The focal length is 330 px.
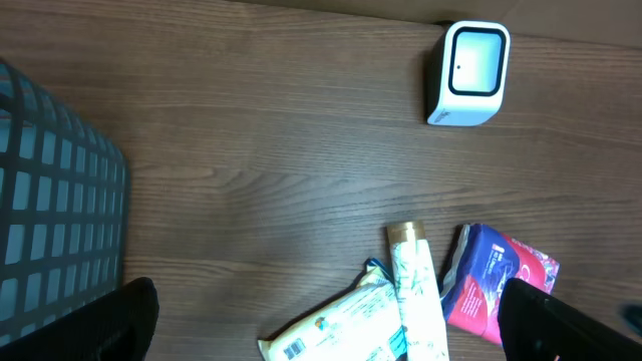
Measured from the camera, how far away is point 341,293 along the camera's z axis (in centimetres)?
44.3

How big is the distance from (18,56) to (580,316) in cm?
63.3

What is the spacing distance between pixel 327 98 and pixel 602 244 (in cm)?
47.0

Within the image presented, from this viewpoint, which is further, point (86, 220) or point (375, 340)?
point (375, 340)

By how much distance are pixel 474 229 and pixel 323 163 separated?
0.725 ft

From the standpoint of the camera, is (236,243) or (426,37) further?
(426,37)

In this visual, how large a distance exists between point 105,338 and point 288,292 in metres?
0.382

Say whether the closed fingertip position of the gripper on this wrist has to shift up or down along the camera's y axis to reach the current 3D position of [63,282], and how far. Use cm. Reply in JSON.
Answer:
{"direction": "down", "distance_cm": 5.6}

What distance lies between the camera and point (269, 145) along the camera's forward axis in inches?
18.09

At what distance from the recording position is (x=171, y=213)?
435 millimetres

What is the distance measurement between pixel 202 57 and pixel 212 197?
20.2cm

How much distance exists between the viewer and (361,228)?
0.457 metres

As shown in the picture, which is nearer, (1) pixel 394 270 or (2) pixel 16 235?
(2) pixel 16 235

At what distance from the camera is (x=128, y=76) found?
453 mm

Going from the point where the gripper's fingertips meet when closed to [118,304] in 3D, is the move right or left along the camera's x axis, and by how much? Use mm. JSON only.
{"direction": "left", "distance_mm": 47}

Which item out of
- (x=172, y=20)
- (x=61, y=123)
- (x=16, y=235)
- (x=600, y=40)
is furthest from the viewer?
(x=600, y=40)

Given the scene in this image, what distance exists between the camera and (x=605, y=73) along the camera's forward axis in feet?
1.728

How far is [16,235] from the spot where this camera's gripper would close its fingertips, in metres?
0.256

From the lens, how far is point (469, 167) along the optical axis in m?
0.484

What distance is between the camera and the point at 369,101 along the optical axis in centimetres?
48.2

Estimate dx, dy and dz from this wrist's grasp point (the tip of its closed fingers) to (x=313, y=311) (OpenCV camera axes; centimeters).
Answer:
(-1.2, 14.1, 34.1)

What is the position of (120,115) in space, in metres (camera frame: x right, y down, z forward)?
(-0.278, -0.090, 0.445)

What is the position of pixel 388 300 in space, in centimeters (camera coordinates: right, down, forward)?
(8.2, 14.9, 40.6)

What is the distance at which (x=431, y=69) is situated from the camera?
0.462 metres

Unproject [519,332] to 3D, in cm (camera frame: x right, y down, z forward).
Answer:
(5.0, 3.9, 8.2)

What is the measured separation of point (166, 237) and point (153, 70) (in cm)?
23.4

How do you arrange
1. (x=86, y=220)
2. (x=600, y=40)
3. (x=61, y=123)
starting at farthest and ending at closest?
(x=600, y=40) → (x=86, y=220) → (x=61, y=123)
